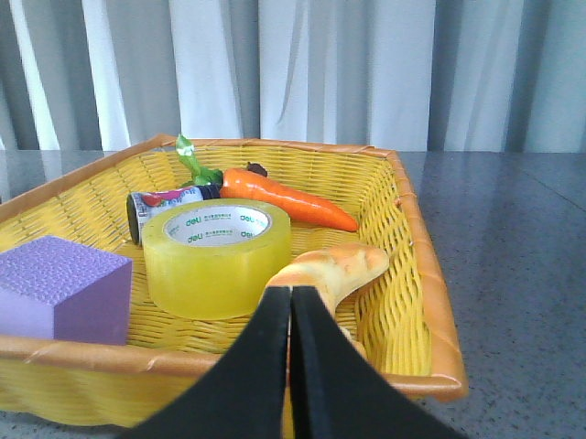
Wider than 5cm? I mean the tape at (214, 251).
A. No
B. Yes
B. Yes
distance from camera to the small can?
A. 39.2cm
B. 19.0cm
A. 39.2cm
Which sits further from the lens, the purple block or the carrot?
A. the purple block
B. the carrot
B. the carrot
